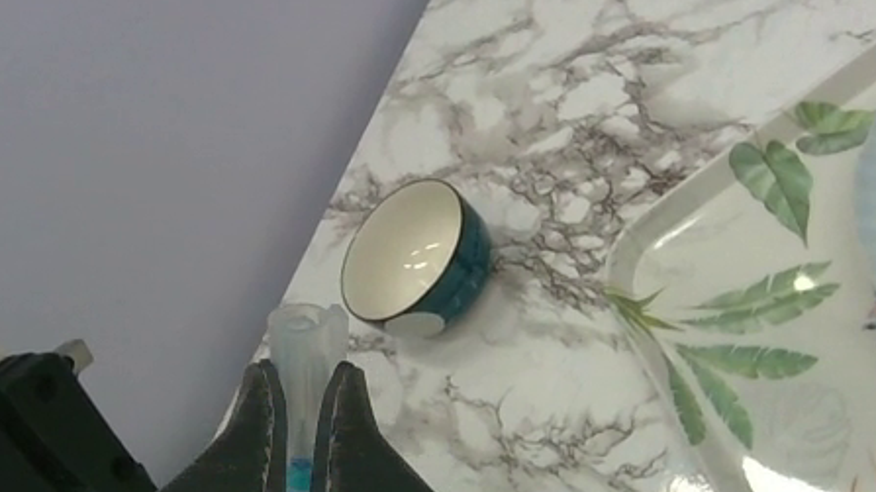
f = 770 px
Wider than 0.073 meters? I mean the bowl at (x=416, y=257). Yes or no?
Answer: yes
what is distance of the bowl at (x=416, y=257) to the camera
A rough figure will do.
Answer: 0.57 meters
